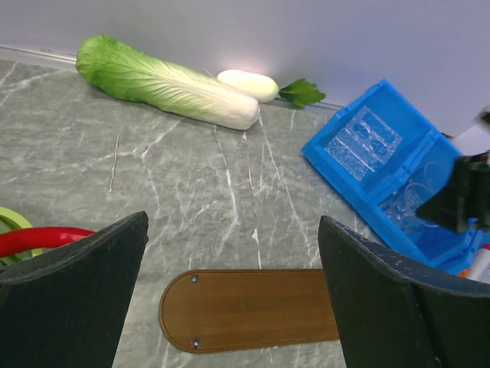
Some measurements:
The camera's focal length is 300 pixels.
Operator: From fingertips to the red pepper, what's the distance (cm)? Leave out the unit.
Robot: 25.3
